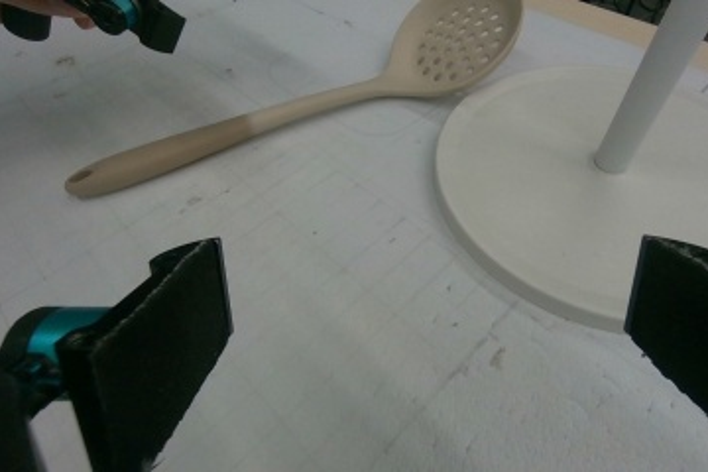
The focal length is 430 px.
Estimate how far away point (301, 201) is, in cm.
26.1
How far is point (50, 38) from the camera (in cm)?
40.4
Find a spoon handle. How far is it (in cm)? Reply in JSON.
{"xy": [150, 160], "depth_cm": 27.0}
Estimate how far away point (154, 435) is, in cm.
6.6
